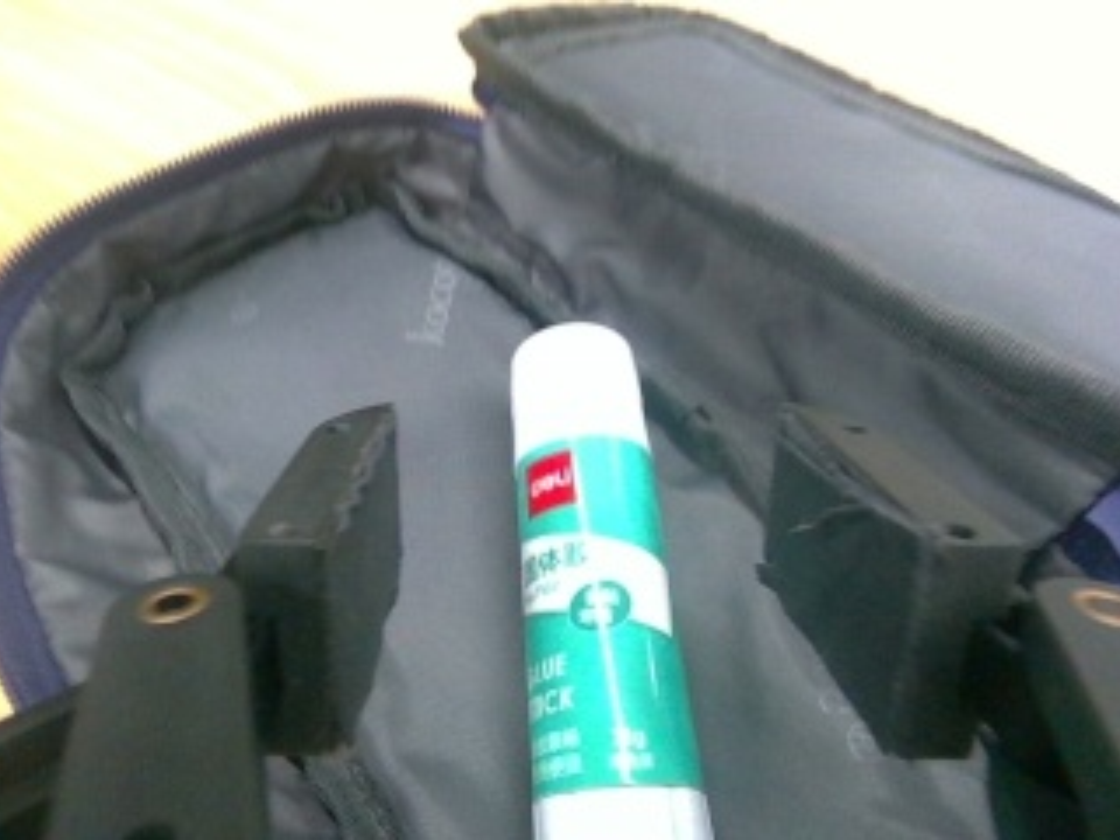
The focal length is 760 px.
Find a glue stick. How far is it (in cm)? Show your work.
Position in the image: (593, 579)
Endpoints: (523, 587), (666, 579)
Size in the image = √((666 − 523)² + (587 − 579)²) = 143 px
Real size ≈ 2.3 cm
Distance from the camera = focal length × real size ÷ size in the image = 760 × 2.3 ÷ 143 = 12.2 cm
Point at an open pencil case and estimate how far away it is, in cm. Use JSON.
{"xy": [309, 334], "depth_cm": 18.0}
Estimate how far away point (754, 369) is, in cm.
15.4
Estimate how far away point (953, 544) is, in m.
0.067
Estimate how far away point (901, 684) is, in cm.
7.3
